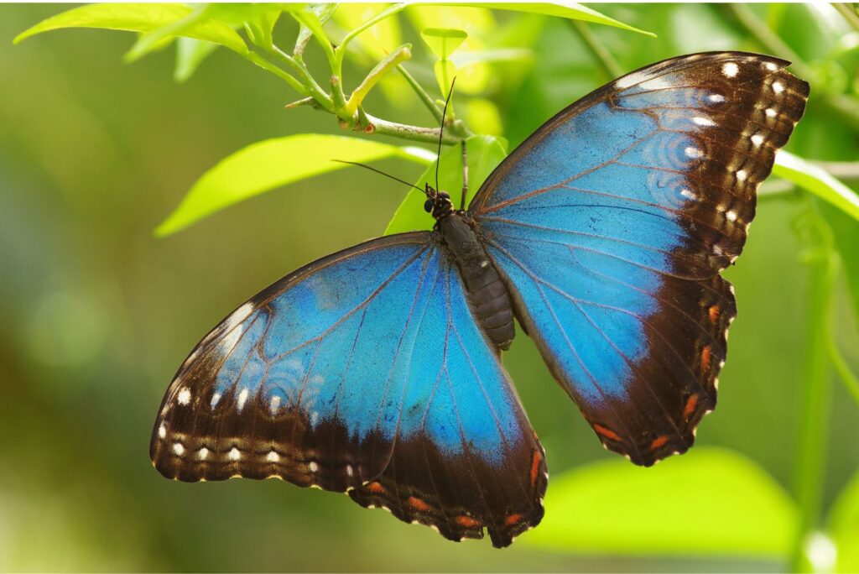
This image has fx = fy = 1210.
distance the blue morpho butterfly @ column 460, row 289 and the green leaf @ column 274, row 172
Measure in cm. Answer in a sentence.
The Euclidean distance from the blue morpho butterfly @ column 460, row 289 to the green leaf @ column 274, row 172 measures 3.8 cm.
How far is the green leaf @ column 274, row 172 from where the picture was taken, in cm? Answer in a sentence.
Seen from the camera, the green leaf @ column 274, row 172 lies at a depth of 18.7 cm.
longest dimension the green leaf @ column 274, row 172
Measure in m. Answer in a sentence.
The true length of the green leaf @ column 274, row 172, not its pixel size, is 0.042 m.
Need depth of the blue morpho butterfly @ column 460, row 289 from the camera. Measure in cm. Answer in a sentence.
Seen from the camera, the blue morpho butterfly @ column 460, row 289 lies at a depth of 20.3 cm.
